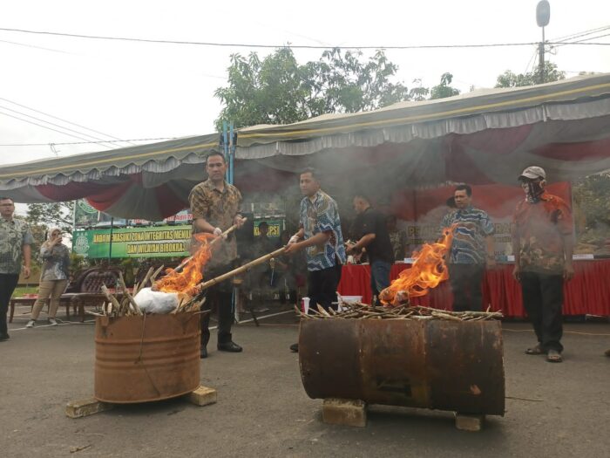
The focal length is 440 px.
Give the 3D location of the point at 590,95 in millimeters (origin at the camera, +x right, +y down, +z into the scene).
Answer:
(3285, -1535, 5062)

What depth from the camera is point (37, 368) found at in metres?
4.48

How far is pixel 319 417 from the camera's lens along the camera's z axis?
2805 millimetres

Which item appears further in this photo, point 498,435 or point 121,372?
point 121,372

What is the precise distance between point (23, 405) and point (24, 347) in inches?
114

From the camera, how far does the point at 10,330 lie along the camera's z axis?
7.46m

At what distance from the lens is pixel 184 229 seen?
12852 millimetres

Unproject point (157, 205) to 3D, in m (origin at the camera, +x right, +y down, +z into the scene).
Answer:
(-3.65, -0.58, 10.87)

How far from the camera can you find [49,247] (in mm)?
8195

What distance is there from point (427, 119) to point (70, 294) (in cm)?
744

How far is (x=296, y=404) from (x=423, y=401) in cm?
100

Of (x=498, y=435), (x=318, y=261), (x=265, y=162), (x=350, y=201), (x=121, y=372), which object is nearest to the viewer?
(x=498, y=435)

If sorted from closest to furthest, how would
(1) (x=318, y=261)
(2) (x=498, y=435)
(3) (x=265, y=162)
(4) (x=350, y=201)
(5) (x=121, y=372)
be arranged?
(2) (x=498, y=435) < (5) (x=121, y=372) < (1) (x=318, y=261) < (3) (x=265, y=162) < (4) (x=350, y=201)

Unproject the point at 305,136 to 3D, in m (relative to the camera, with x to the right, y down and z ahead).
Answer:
(0.01, -1.36, 6.50)

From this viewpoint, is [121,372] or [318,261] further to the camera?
[318,261]

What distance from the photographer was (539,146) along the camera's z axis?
700cm

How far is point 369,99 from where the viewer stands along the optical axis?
15.2 metres

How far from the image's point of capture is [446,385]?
237 centimetres

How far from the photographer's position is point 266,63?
1409cm

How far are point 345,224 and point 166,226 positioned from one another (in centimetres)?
579

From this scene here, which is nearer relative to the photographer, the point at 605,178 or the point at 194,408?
the point at 194,408

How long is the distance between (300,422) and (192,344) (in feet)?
3.22

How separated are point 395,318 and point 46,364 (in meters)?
4.02
